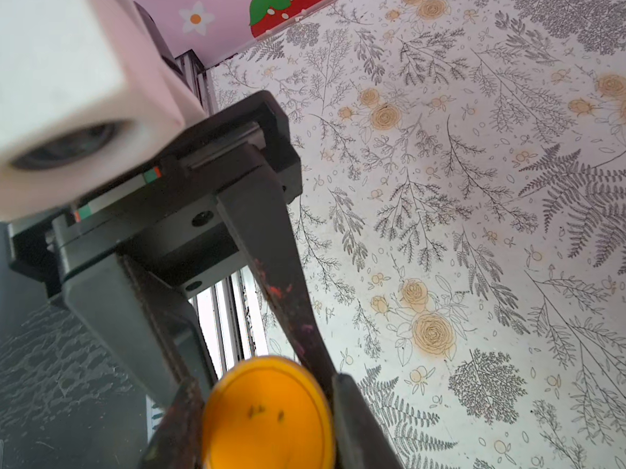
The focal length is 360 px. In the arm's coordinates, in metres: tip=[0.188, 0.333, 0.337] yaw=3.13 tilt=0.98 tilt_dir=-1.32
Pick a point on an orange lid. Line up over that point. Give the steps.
Orange lid: at (269, 440)
Going straight down, the gripper lands at: (267, 400)
Offset right in the picture ≈ 0.005 m
Offset up in the picture ≈ -0.008 m
Picture right, in the arm's axes = (cos(yaw), sin(yaw)) = (cos(3.13), sin(3.13)) = (-1.000, 0.012)
Picture up, in the arm's axes = (-sin(yaw), cos(yaw)) = (-0.012, -1.000)
Move = offset right × picture right + offset up × picture up = 0.005 × (-1.000, 0.012) + (-0.008) × (-0.012, -1.000) = (-0.005, 0.008) m
Goal = tip + move = (0.188, 0.333) + (-0.005, 0.008) = (0.183, 0.341) m
Distance to move = √((-0.005)² + 0.008²) = 0.009 m
Already lined up (within 0.02 m)? 0.009 < 0.02, so yes
